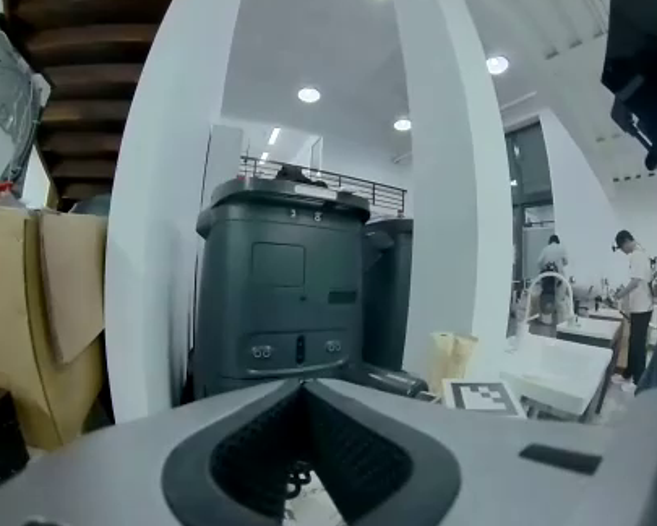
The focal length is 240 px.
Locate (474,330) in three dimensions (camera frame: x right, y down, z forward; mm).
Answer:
(369, 167, 566)

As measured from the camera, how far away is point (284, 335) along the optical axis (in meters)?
0.666

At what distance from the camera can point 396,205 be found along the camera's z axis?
6.970 metres

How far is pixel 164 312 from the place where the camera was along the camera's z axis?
0.674 m

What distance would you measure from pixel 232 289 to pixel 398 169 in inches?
283.23

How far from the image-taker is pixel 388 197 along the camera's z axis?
6.855 m

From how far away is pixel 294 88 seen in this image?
455.3 centimetres

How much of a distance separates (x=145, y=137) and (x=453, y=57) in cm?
88.3

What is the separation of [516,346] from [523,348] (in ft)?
0.108

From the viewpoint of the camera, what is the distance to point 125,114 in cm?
120.2

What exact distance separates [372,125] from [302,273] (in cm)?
638.4

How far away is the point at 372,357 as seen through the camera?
109.4cm

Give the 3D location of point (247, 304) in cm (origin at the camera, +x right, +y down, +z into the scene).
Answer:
(-21.6, 11.2, 62.5)

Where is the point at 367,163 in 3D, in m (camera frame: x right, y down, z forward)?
(1.098, -2.737, 6.467)

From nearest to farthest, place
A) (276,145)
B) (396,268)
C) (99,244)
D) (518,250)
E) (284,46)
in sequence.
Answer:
(99,244) → (396,268) → (284,46) → (518,250) → (276,145)

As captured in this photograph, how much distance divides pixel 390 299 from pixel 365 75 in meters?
5.143

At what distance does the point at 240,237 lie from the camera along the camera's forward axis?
625 millimetres

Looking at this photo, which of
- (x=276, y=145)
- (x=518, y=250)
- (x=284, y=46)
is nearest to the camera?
(x=284, y=46)

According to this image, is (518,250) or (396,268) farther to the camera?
(518,250)

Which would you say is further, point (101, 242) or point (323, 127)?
point (323, 127)

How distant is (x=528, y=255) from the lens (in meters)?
4.718

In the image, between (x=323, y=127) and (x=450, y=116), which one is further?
(x=323, y=127)

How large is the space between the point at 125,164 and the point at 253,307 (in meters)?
0.474
